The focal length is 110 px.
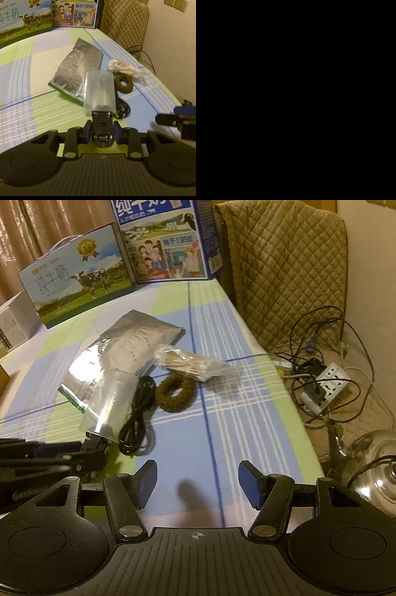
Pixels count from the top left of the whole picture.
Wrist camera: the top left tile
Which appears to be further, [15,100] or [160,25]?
[160,25]

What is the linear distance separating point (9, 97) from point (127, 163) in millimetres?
253

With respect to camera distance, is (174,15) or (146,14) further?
(146,14)

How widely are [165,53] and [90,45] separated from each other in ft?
2.08

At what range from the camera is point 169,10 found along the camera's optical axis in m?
0.45

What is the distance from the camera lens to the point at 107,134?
144 millimetres

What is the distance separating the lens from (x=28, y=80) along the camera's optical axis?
22.2 centimetres

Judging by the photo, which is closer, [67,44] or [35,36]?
[67,44]

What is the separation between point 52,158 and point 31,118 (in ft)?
0.49

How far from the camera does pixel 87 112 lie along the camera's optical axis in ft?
0.61

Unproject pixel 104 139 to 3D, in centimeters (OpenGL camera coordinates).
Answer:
(0.8, -5.4, -14.2)

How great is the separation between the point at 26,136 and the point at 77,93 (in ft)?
0.38

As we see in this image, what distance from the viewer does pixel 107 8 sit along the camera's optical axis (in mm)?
454

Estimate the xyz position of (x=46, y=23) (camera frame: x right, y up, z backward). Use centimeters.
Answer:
(-22.3, 31.0, -35.8)

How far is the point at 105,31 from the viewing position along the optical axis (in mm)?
557

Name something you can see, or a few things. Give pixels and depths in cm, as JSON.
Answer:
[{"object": "translucent plastic bag", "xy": [99, 90], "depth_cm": 18.8}, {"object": "small black toy car", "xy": [102, 132], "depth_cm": 14.5}]

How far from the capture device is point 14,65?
24.9 centimetres

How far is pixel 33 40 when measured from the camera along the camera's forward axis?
0.34 meters
